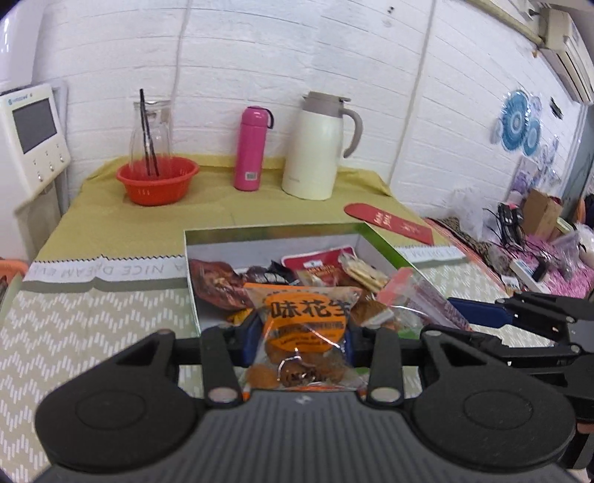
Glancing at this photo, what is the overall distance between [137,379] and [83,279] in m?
0.351

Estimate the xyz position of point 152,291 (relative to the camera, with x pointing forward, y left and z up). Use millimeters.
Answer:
(311, 195, -56)

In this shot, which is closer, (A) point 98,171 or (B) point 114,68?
(B) point 114,68

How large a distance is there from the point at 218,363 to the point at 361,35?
31.25 inches

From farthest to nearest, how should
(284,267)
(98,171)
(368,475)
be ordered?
(98,171) → (284,267) → (368,475)

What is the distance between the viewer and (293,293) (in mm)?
144

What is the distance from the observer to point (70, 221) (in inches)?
15.00

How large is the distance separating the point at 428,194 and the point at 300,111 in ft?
2.001

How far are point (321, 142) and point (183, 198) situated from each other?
328mm

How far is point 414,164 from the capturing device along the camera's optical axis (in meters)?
0.859

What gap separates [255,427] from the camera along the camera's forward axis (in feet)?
0.152

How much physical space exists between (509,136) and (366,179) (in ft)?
2.750

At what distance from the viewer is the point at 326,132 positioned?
0.589 m

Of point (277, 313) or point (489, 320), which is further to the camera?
point (489, 320)

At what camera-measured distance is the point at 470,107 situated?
31.41 inches

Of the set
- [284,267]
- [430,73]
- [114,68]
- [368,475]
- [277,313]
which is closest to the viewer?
[368,475]

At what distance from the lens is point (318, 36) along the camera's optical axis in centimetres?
54.4

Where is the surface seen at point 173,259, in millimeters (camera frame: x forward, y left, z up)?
(371, 194, -18)

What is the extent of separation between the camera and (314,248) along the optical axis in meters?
0.422

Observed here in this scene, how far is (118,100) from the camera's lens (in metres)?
0.465

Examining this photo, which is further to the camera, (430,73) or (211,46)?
(430,73)

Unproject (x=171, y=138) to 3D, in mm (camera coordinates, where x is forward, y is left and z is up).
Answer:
(568, 320, 259)
